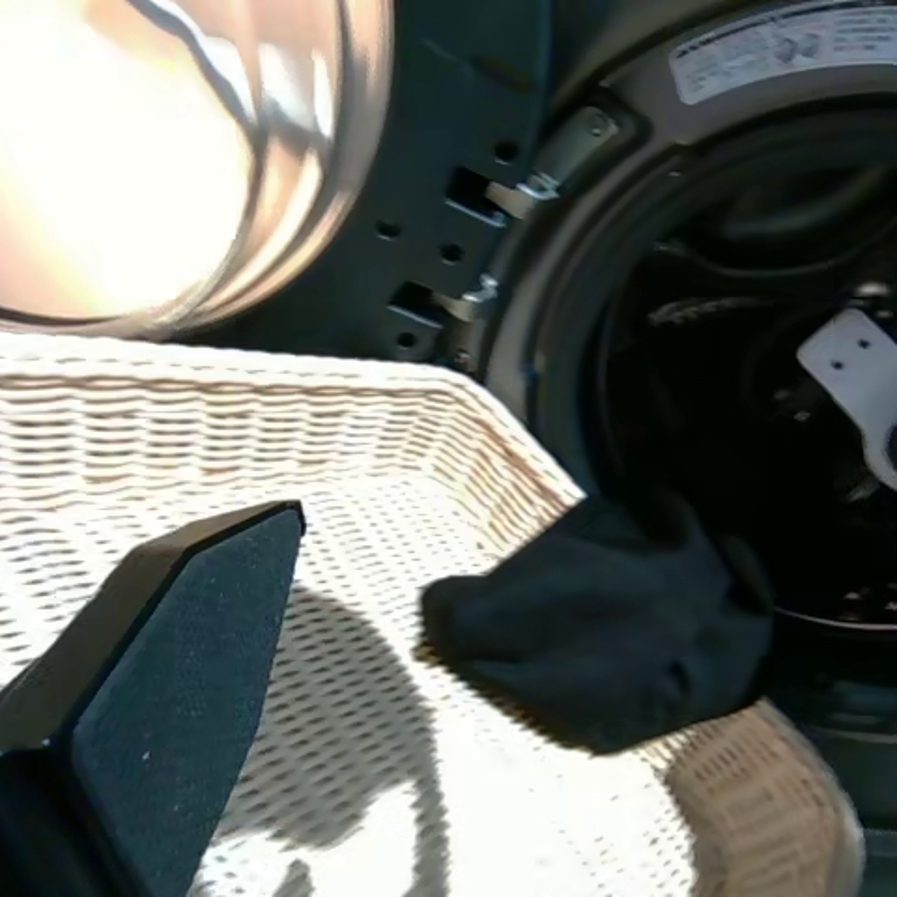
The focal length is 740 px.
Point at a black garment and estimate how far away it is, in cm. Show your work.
Pixel: (619, 630)
Opposite edges: (551, 528), (663, 733)
Span in the image = √((663 - 551)² + (733 - 528)²) = 234 px
Real span ≈ 11.7 cm
Distance = focal length × real span / span in the image = 740 × 11.7 / 234 = 37.0 cm
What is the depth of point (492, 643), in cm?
33.3
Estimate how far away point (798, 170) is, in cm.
33.1
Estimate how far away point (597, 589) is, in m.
0.348
